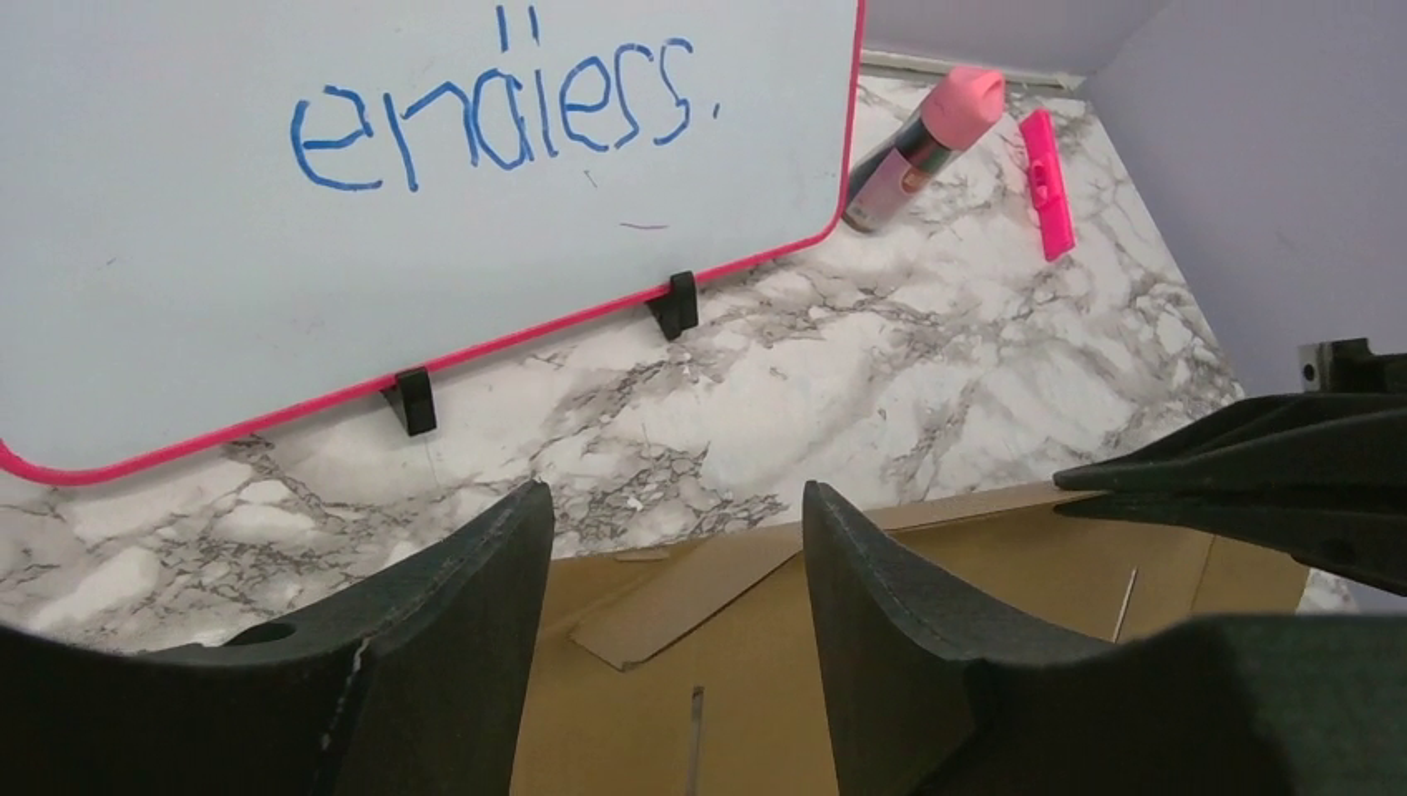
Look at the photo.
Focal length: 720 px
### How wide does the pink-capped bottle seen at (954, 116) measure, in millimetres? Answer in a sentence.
For the pink-capped bottle seen at (954, 116), the width is 36 millimetres.

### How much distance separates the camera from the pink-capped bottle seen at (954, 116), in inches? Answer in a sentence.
Looking through the camera, the pink-capped bottle seen at (954, 116) is about 17 inches away.

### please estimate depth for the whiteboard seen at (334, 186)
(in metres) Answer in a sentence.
Along the camera's viewing axis, the whiteboard seen at (334, 186) is 0.26 metres out.

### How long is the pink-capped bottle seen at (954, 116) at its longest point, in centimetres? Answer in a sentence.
The longest side of the pink-capped bottle seen at (954, 116) is approximately 13 centimetres.

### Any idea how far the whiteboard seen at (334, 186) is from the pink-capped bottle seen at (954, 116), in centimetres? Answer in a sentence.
Measured point to point, the whiteboard seen at (334, 186) and the pink-capped bottle seen at (954, 116) are 34 centimetres apart.

